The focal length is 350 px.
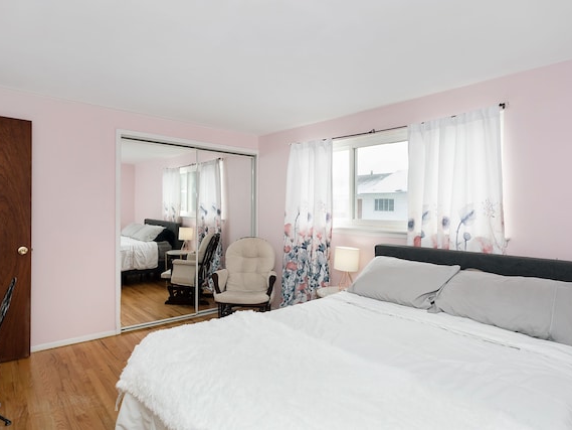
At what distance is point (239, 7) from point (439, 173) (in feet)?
7.06

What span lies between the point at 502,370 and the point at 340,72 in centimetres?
219

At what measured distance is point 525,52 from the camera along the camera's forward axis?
7.87ft

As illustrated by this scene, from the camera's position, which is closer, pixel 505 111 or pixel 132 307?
pixel 505 111

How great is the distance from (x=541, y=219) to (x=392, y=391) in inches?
78.9

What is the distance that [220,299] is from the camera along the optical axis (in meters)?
3.83

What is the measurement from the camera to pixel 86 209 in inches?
139

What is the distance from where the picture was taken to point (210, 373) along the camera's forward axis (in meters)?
1.55

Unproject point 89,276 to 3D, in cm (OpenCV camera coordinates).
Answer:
(-203, 63, 358)

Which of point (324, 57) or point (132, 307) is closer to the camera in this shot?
point (324, 57)

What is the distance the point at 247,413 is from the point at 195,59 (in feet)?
7.40

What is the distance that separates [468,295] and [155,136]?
346 centimetres

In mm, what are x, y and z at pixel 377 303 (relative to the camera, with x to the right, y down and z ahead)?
(705, 684, 2734)

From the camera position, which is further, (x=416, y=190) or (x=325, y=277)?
(x=325, y=277)

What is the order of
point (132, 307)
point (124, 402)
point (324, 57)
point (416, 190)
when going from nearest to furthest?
1. point (124, 402)
2. point (324, 57)
3. point (416, 190)
4. point (132, 307)

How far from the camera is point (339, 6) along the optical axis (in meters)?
1.85

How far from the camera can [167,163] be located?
4.22 metres

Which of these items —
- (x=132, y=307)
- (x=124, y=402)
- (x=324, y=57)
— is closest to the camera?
(x=124, y=402)

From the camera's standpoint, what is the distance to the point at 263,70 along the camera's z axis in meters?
2.69

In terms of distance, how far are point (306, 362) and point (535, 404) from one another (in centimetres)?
91

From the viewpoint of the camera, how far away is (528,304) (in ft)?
7.08

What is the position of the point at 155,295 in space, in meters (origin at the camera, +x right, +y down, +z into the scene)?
(-1.57, 0.96, 4.16)

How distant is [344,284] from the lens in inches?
149
